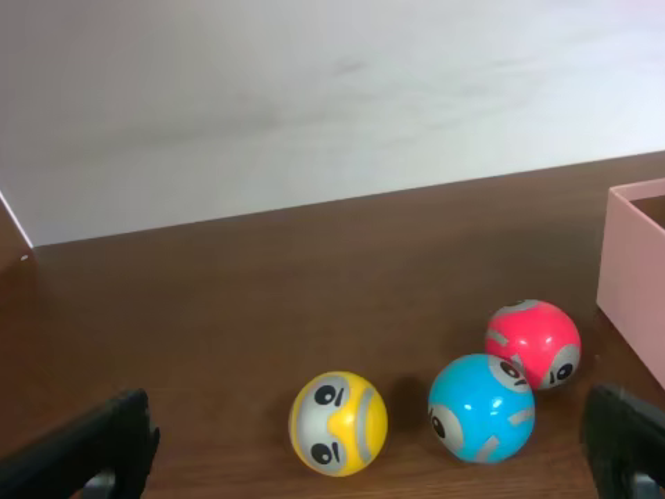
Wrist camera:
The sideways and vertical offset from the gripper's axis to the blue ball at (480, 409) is 56 mm to the right and 104 mm down.
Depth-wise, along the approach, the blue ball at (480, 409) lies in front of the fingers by 102 mm.
